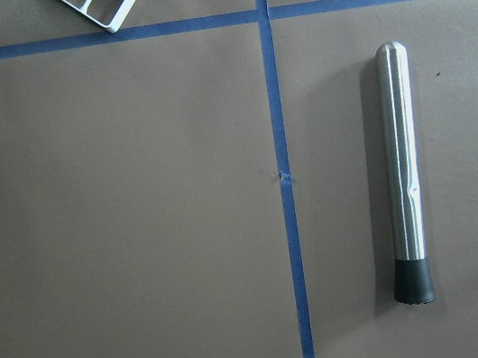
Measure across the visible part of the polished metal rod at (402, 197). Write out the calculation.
Physical span ≈ 20.7 cm
Opposite edges: (385, 43), (415, 303)
Apparent span = √((415 − 385)² + (303 − 43)²) = 262 px
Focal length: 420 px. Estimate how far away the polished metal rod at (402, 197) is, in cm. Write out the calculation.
Distance from the camera = focal length × physical span / apparent span = 420 × 20.7 / 262 = 33.2 cm
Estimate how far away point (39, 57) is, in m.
0.345
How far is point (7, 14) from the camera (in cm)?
34.2
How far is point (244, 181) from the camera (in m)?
0.352
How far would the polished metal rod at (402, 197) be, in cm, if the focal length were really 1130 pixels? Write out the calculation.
Distance from the camera = focal length × physical span / apparent span = 1130 × 20.7 / 262 = 89.3 cm
